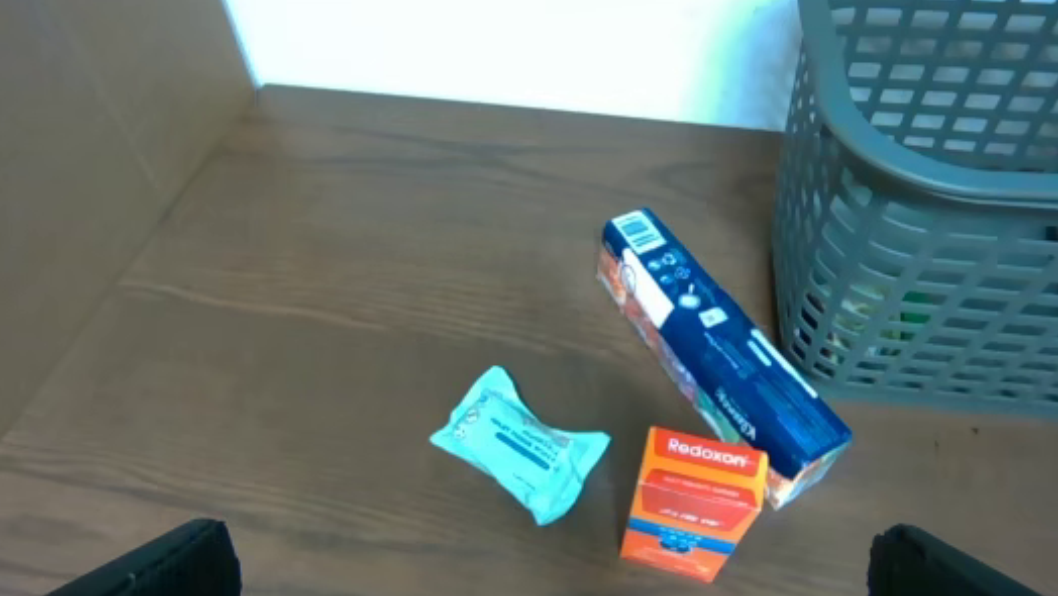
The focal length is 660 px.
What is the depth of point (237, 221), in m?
0.70
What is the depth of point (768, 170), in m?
0.73
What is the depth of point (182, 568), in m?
0.08
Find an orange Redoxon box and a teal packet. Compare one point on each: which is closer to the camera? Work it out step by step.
Orange Redoxon box: at (699, 495), depth: about 36.6 cm
Teal packet: at (538, 457), depth: about 48.7 cm
Comparison: 36.6 < 48.7
Closer to the camera: orange Redoxon box
